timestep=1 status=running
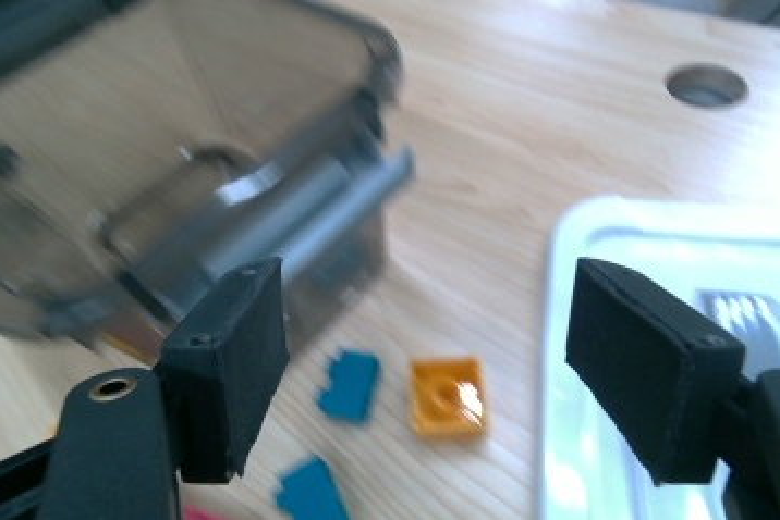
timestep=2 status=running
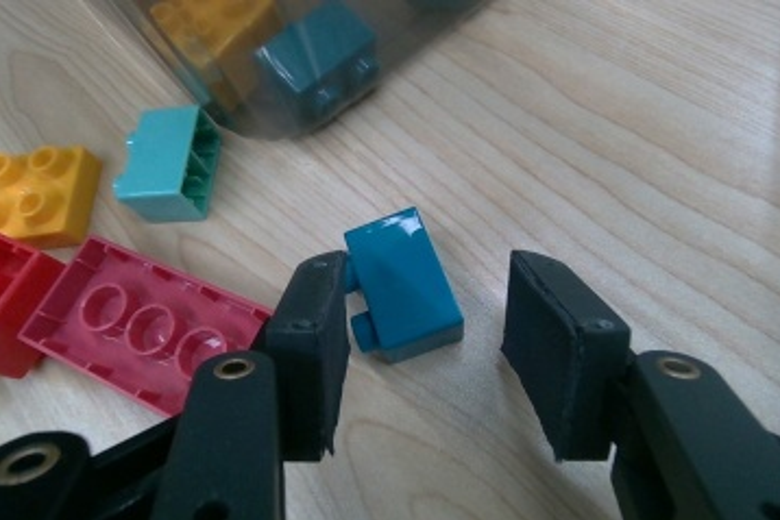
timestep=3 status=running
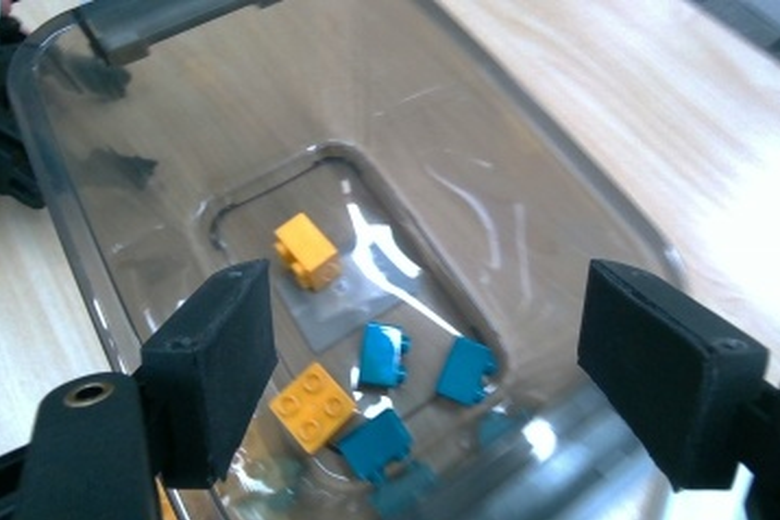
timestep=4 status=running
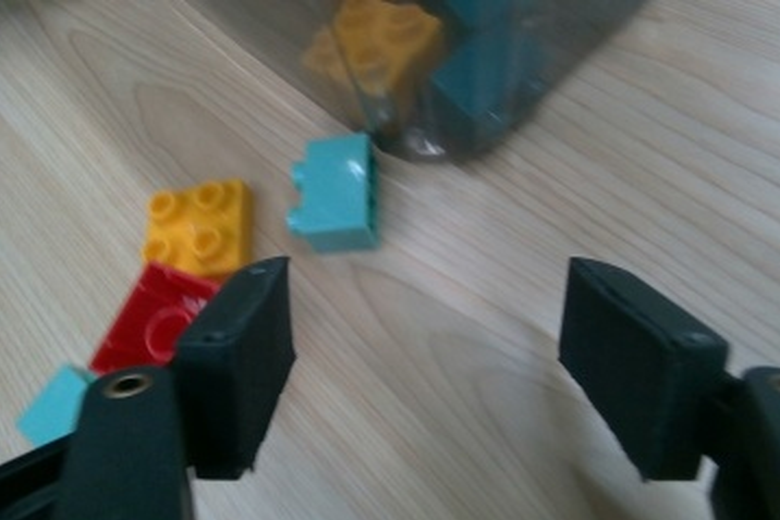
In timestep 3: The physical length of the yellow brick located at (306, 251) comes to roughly 4 centimetres.
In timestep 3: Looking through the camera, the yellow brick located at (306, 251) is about 25 centimetres away.
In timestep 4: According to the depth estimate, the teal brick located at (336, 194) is 13 centimetres from the camera.
